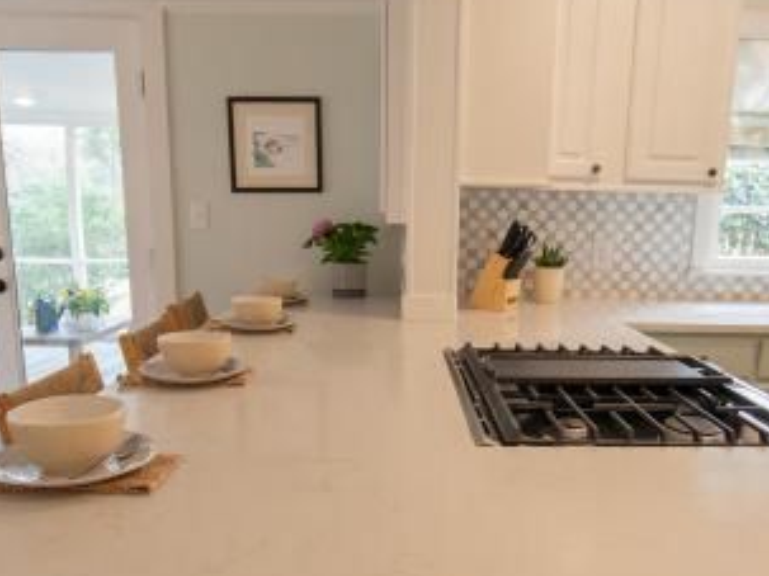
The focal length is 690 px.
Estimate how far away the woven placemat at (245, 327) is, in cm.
200.8
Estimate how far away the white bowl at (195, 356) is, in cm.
138.7
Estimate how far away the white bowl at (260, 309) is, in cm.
199.6
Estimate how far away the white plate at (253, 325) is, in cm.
198.9
